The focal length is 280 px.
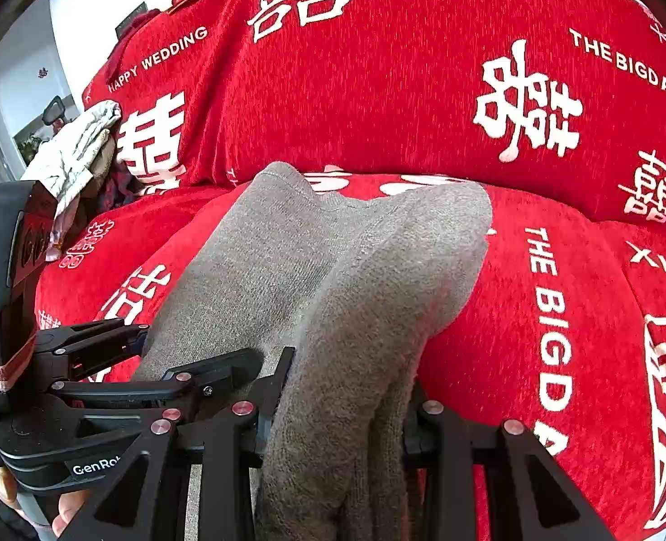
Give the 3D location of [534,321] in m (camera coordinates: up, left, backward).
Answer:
(-0.042, -0.174, -0.193)

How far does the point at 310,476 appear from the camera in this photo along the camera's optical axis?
59 mm

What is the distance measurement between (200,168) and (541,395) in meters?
0.719

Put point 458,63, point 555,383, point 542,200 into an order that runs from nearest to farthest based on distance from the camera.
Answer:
point 555,383 < point 458,63 < point 542,200

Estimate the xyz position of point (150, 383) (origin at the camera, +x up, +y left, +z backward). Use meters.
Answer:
(-0.044, 0.073, -0.087)

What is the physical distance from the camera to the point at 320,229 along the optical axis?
180mm

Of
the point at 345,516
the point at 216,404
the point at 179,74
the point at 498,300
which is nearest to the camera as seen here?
the point at 345,516

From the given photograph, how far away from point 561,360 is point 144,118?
3.155ft

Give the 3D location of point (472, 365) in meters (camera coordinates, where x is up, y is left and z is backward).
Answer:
(-0.069, -0.103, -0.179)

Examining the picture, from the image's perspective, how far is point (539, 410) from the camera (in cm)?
14.0

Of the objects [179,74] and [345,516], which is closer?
[345,516]

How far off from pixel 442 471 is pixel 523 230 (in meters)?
0.340

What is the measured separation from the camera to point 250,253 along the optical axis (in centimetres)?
17.1

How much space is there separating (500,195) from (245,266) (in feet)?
1.283

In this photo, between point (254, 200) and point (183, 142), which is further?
point (183, 142)

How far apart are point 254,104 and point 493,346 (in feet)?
1.735

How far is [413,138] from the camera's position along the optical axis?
1.281 ft

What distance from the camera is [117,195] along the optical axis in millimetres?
612

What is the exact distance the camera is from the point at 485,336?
19.3 centimetres

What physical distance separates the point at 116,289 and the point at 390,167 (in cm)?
50.5

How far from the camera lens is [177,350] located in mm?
130

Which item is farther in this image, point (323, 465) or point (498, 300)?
point (498, 300)

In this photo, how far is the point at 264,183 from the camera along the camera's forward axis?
8.77 inches
